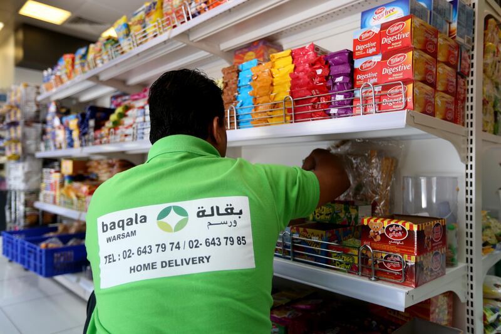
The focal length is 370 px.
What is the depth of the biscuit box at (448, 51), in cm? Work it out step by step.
Opposite edges: (439, 32), (456, 69)
Physical size ≈ 13.8 cm
Apparent size = sqrt((456 - 439)^2 + (69 - 32)^2) = 41 px
Distance = focal length * physical size / apparent size = 370 * 13.8 / 41 = 124.5 cm
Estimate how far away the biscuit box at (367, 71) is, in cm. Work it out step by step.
Opposite edges: (380, 54), (355, 88)
Physical size ≈ 13.8 cm
Apparent size = sqrt((380 - 355)^2 + (88 - 54)^2) = 42 px
Distance = focal length * physical size / apparent size = 370 * 13.8 / 42 = 121.6 cm
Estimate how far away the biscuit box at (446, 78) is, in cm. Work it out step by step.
Opposite edges: (437, 62), (453, 95)
Physical size ≈ 12.4 cm
Apparent size = sqrt((453 - 437)^2 + (95 - 62)^2) = 37 px
Distance = focal length * physical size / apparent size = 370 * 12.4 / 37 = 124.0 cm
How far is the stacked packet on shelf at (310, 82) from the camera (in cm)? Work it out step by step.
Opposite edges: (308, 44), (311, 120)
Physical size ≈ 28.0 cm
Apparent size = sqrt((311 - 308)^2 + (120 - 44)^2) = 76 px
Distance = focal length * physical size / apparent size = 370 * 28.0 / 76 = 136.3 cm
